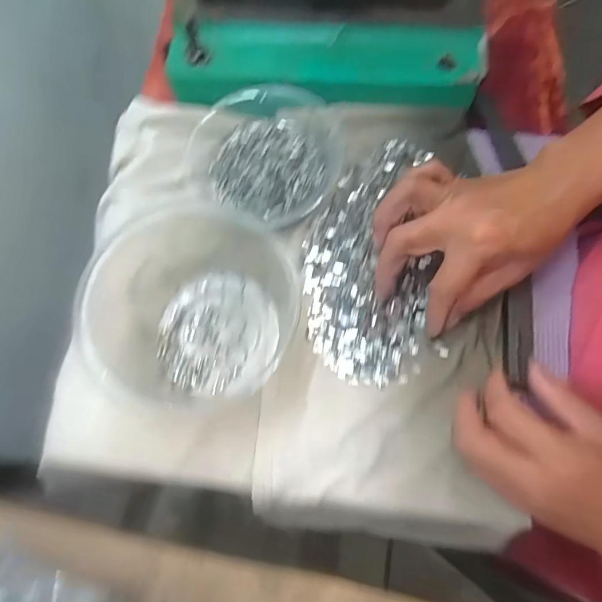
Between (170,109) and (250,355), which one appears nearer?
(250,355)

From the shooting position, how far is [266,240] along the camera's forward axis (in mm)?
351

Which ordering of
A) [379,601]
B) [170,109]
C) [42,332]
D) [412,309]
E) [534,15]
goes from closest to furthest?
[379,601] < [412,309] < [170,109] < [534,15] < [42,332]

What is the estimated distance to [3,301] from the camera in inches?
21.90

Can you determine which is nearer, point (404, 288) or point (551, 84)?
point (404, 288)

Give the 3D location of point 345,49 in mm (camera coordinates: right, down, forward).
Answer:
(36, -203, 356)

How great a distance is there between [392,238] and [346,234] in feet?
0.22

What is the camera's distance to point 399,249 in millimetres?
284

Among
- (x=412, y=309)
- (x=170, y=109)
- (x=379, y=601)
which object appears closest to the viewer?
(x=379, y=601)

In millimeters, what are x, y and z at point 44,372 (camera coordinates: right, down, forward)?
(-342, 96, 566)

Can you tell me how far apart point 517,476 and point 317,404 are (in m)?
0.13

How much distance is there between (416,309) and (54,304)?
49.2 cm

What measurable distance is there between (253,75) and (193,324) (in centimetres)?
21.3

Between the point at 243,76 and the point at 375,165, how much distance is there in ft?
0.43

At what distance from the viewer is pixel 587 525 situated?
242mm

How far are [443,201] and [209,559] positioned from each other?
0.27m

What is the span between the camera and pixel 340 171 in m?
0.36

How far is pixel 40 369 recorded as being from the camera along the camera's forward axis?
565 millimetres

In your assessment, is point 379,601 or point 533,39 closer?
point 379,601

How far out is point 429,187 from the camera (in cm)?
28.0

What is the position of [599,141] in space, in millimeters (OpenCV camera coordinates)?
(194, -104, 287)

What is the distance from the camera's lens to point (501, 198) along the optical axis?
0.894 ft

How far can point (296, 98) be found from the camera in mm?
361
